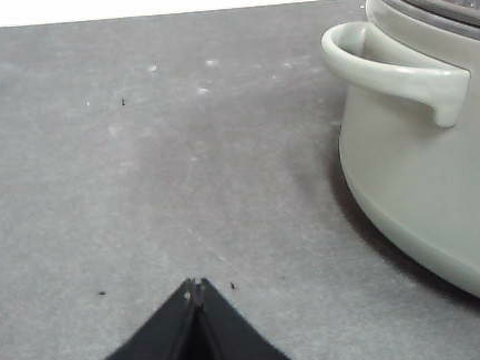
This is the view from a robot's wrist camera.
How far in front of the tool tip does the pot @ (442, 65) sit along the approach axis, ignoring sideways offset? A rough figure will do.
About 9 centimetres along the axis.
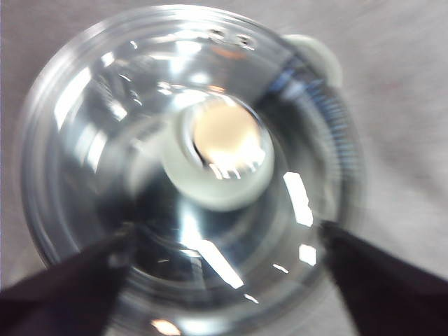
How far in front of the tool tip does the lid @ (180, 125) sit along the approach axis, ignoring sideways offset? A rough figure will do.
About 6 centimetres along the axis.
